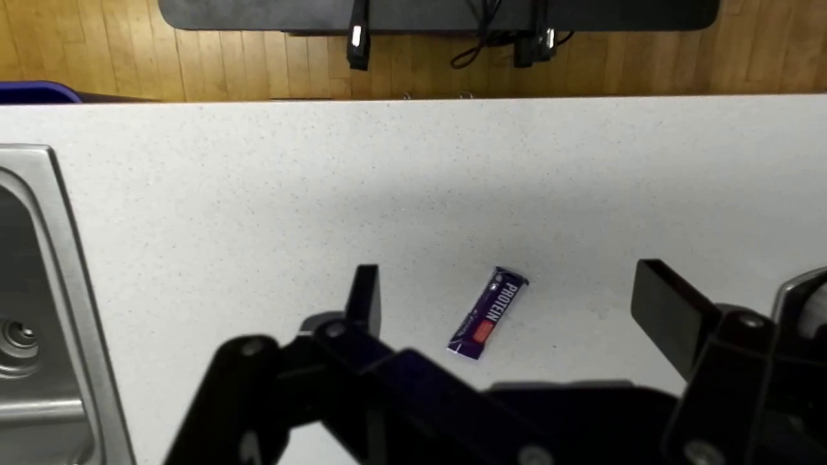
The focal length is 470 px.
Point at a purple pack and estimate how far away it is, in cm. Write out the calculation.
Pixel: (488, 315)
Opposite edges: (461, 355), (514, 272)
Size in the image = sqrt((514 - 461)^2 + (355 - 272)^2) = 98 px
Physical size: about 13.8 cm
Depth = focal length * physical size / size in the image = 470 * 13.8 / 98 = 66.2 cm
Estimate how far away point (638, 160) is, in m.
0.607
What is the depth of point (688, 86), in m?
1.466
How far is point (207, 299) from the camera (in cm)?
60.7
